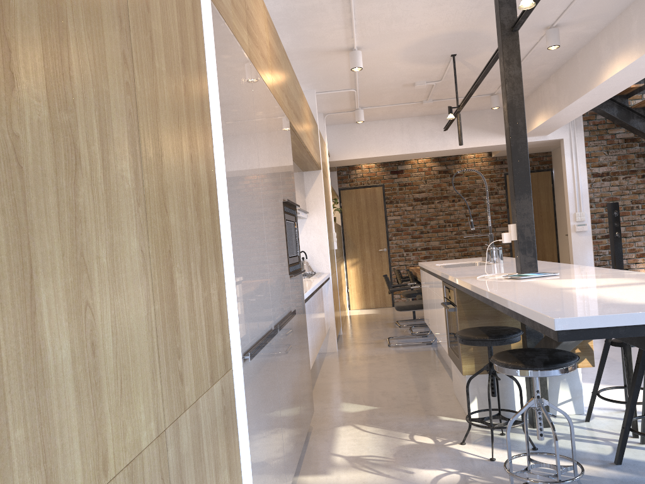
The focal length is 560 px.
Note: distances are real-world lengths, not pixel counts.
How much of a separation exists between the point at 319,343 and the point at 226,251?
3.20 metres

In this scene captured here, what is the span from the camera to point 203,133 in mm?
1577

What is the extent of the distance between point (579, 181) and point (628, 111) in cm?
105

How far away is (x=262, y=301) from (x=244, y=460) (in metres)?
0.67

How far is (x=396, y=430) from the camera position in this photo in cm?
344

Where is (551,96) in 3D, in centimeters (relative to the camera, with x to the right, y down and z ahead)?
(262, -176, 639)

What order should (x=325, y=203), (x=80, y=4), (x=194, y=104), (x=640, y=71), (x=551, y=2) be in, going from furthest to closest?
1. (x=325, y=203)
2. (x=640, y=71)
3. (x=551, y=2)
4. (x=194, y=104)
5. (x=80, y=4)

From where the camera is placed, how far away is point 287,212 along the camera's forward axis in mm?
3220

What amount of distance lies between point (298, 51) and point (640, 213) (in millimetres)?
5494

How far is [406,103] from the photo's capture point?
703 centimetres

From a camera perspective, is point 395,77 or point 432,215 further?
point 432,215

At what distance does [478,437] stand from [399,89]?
14.1 ft

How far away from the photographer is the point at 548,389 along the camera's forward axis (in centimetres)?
345

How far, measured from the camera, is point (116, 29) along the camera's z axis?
1.05 m

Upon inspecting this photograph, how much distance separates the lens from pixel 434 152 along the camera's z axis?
26.1 feet

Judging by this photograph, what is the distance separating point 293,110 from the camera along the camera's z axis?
12.8 feet

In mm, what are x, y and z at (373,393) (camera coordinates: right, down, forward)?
(392, 1103, 4313)

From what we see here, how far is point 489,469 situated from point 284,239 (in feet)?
5.06

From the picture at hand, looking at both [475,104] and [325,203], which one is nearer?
[325,203]

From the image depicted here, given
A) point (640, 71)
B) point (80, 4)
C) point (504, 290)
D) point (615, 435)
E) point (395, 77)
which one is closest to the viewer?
point (80, 4)

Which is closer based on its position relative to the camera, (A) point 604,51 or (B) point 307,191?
(A) point 604,51

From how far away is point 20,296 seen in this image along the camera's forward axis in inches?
27.4

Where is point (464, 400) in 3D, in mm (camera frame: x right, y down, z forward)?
(924, 975, 3635)
